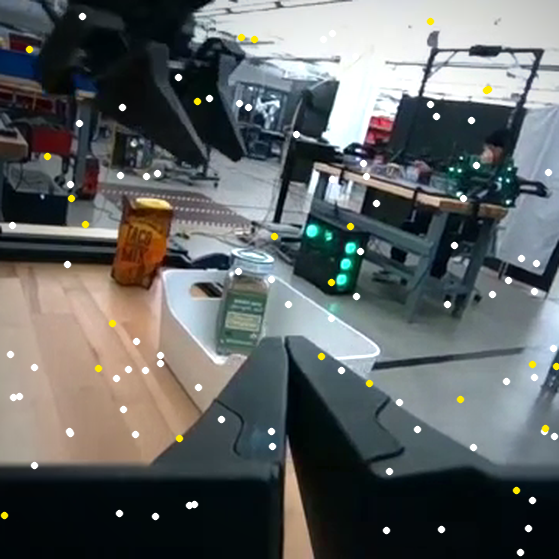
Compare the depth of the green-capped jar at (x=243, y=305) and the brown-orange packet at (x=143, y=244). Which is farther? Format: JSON {"value": "brown-orange packet"}
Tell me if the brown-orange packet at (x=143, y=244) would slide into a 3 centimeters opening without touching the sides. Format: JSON {"value": false}
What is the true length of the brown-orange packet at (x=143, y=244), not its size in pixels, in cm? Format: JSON {"value_cm": 12.0}
